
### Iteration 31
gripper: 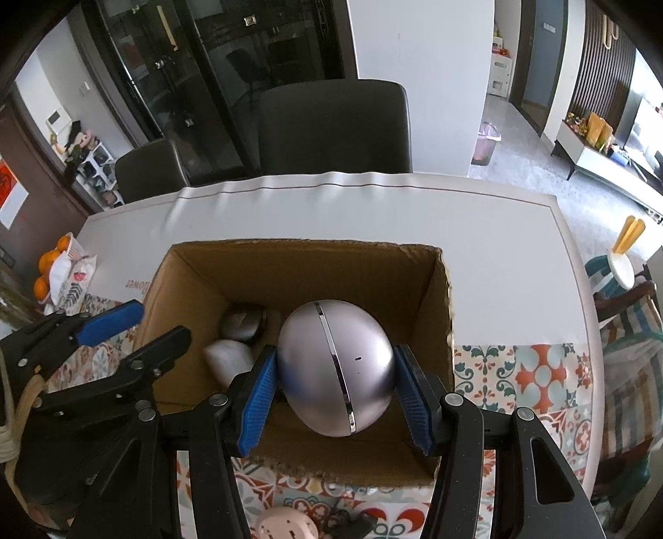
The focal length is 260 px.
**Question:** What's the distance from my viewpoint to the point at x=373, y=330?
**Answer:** Estimated at 10.5 cm.

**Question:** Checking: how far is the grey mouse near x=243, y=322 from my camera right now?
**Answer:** I'd say 27.3 cm.


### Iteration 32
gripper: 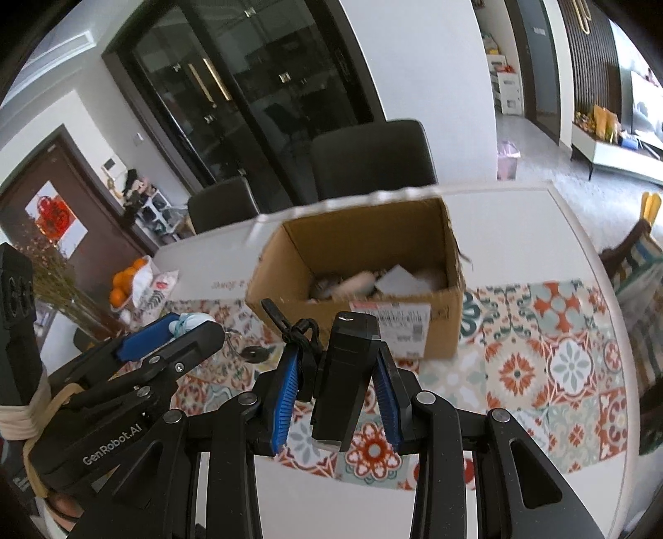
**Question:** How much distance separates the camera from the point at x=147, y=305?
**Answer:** The camera is 57.7 cm from the point at x=147, y=305.

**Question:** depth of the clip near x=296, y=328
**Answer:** I'd estimate 11.7 cm.

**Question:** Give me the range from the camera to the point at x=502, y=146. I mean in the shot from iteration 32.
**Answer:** Roughly 130.4 cm from the viewpoint.

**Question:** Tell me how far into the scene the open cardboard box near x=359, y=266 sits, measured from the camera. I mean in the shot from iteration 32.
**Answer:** 39.0 cm.

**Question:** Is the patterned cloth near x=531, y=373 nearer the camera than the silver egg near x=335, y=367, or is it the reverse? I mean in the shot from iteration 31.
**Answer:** The silver egg is in front.

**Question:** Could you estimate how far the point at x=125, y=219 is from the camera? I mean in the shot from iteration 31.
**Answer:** About 50.2 cm from the camera.

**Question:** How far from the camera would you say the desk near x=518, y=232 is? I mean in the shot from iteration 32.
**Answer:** It's about 36.6 cm away.

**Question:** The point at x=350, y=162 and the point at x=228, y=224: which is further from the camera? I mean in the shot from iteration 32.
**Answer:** The point at x=228, y=224 is deeper.

